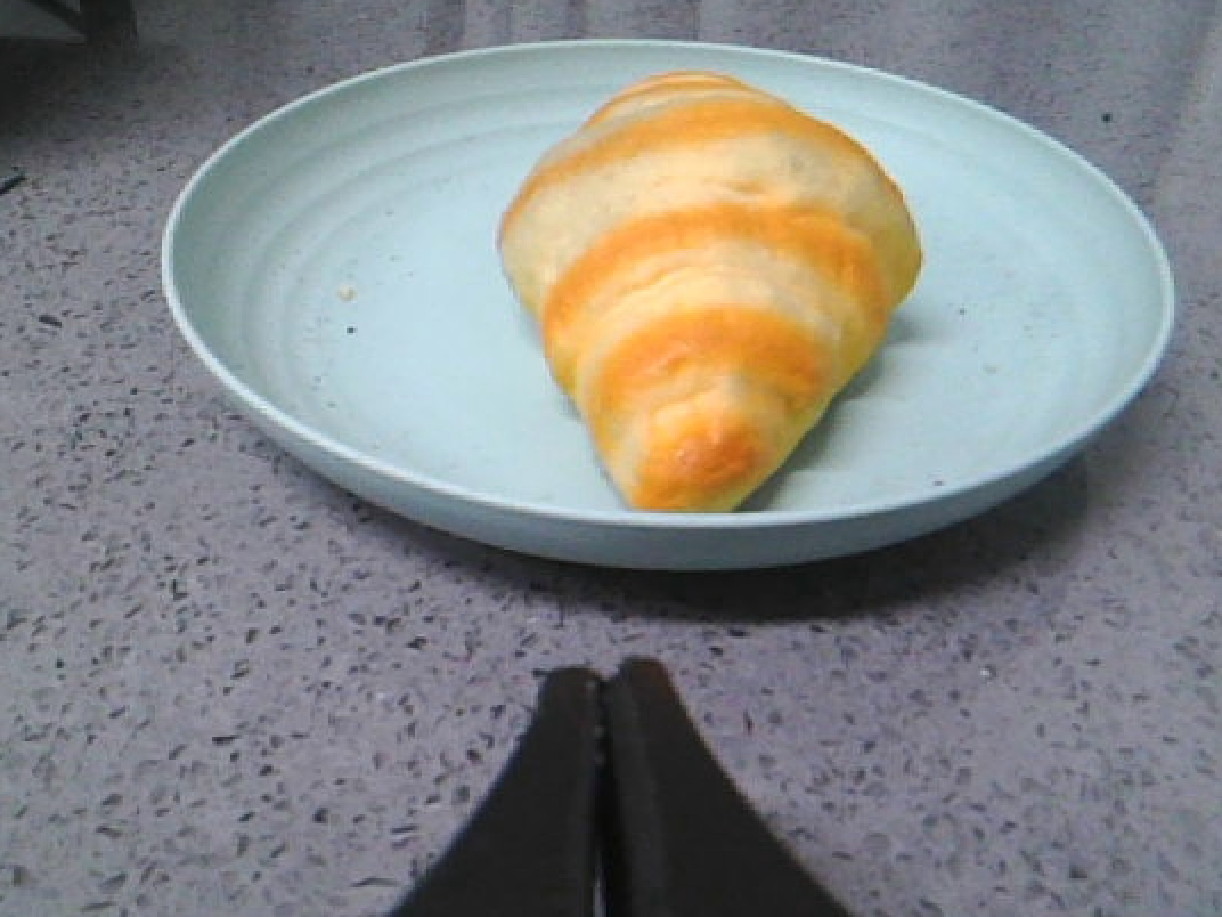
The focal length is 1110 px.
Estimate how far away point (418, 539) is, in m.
0.200
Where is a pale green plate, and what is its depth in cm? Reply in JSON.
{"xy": [320, 263], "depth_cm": 26.3}
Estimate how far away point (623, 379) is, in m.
0.198
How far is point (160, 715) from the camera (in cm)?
16.8
